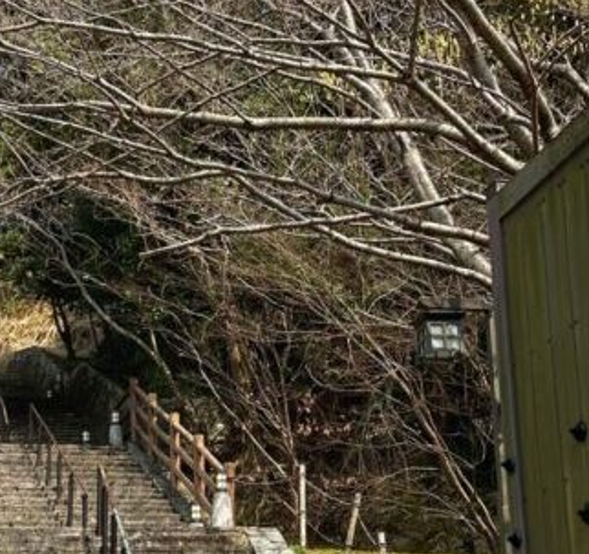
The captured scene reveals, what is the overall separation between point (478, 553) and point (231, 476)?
5.37 m

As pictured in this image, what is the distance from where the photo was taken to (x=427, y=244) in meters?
12.1

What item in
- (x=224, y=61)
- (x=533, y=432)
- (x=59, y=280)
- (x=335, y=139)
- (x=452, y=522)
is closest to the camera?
(x=533, y=432)

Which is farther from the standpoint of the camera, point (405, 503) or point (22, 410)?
point (22, 410)

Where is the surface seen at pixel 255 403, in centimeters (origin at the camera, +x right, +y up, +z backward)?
(-59, -187, -2283)

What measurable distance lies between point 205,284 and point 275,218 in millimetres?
6290

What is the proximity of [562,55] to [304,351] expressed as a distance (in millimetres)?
11507

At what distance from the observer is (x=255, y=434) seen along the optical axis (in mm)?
24478

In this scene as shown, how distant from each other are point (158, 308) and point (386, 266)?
834cm

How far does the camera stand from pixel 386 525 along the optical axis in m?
23.7

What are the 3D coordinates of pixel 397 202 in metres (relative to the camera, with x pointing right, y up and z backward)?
(0.87, 0.63, -12.78)

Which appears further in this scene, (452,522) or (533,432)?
(452,522)

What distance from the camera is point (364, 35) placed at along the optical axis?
9.57 metres

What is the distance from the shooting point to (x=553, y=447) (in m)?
5.26

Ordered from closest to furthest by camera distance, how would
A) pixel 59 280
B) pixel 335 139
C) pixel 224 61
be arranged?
1. pixel 224 61
2. pixel 335 139
3. pixel 59 280

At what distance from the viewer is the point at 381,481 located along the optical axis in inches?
839

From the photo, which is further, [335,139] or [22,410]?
[22,410]

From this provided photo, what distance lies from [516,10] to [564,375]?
21.4 ft

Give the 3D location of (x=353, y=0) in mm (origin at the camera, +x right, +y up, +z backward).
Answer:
(392, 1819, -9910)

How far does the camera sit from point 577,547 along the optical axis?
4.98m

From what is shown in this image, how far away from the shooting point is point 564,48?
10494mm

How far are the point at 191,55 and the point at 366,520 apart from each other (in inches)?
548

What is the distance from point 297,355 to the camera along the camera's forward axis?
23214mm
